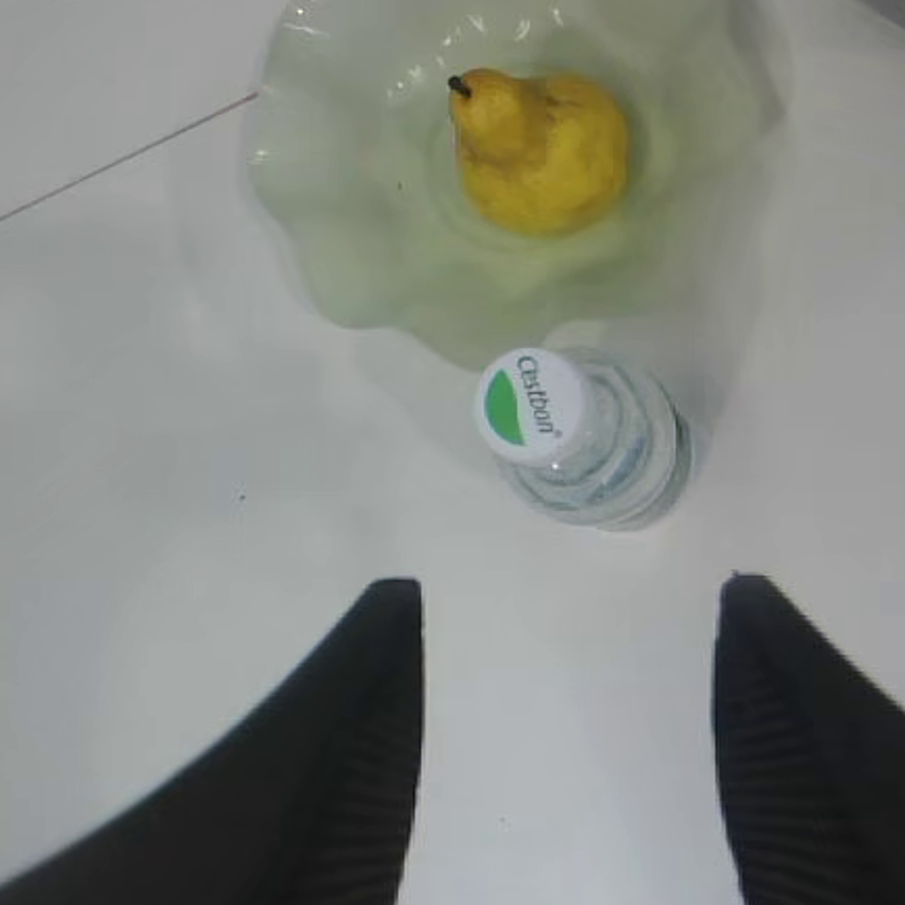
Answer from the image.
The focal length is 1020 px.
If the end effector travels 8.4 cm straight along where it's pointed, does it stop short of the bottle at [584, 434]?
yep
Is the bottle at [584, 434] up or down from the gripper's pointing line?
down
